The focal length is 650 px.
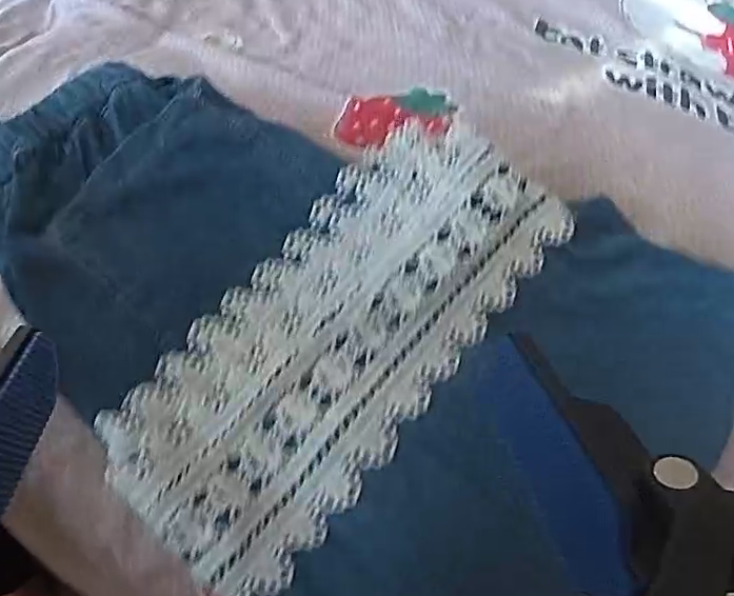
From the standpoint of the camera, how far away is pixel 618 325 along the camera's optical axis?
0.24 m

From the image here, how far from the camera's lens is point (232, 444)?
0.22 metres

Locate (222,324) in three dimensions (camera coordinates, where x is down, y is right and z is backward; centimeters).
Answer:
(1.1, -5.5, -24.6)

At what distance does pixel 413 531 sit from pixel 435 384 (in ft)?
0.18

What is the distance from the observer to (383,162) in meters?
0.28

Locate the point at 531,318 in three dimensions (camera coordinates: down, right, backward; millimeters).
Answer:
(9, 64, -248)

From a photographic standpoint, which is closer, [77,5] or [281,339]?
[281,339]

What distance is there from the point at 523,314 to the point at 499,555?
9.3 cm

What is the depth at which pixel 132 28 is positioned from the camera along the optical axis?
0.41 m

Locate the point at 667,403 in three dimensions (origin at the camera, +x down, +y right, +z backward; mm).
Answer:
(44, 114, -226)

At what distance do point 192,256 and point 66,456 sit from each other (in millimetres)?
104

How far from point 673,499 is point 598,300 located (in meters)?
0.18

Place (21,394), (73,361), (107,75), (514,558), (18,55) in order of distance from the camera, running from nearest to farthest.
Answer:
1. (21,394)
2. (514,558)
3. (73,361)
4. (107,75)
5. (18,55)

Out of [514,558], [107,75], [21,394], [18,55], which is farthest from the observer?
[18,55]

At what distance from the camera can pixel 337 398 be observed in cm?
22.7

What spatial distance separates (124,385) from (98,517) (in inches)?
2.42

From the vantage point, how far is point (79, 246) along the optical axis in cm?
25.1

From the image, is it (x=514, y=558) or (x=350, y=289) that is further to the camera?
(x=350, y=289)

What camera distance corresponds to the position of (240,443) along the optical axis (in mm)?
221

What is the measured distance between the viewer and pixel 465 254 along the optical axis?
0.25 meters

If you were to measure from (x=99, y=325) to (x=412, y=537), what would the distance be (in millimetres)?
143

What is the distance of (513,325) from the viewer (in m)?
0.25

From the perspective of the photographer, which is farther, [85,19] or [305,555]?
[85,19]
